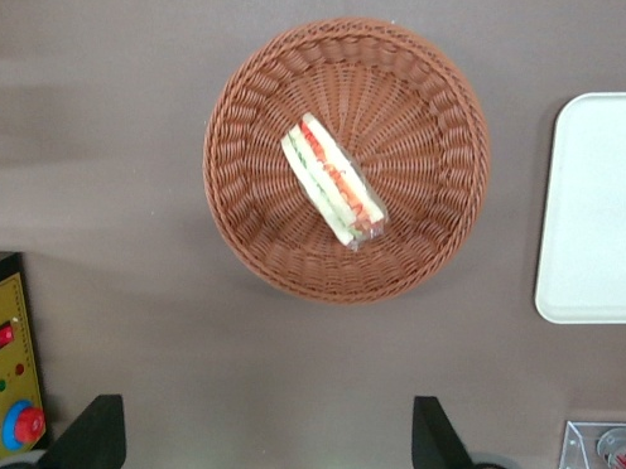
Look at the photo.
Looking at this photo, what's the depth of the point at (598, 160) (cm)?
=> Approximately 54.5 centimeters.
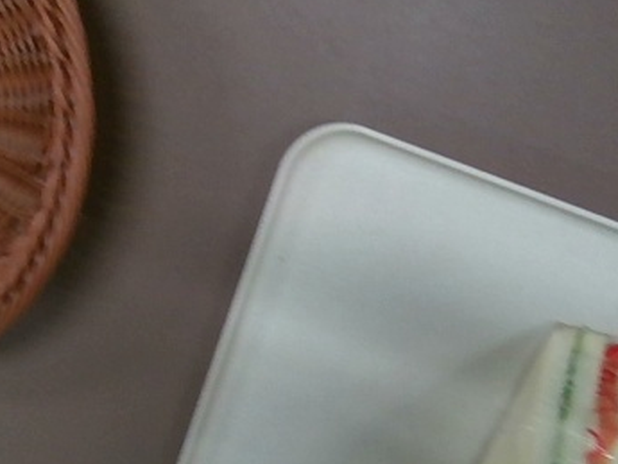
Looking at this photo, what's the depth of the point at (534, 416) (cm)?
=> Approximately 32.5 centimeters.
